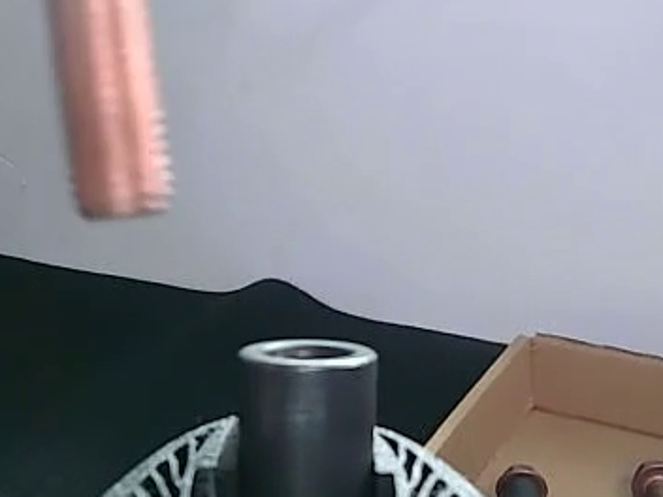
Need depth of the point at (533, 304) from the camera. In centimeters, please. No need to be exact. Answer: 48 cm
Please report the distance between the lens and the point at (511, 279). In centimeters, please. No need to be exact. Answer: 48 cm
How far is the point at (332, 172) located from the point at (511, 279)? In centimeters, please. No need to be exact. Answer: 12 cm
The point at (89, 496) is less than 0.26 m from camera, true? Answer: Nope
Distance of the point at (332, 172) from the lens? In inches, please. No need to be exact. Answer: 20 in
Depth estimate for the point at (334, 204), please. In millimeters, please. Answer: 523 mm
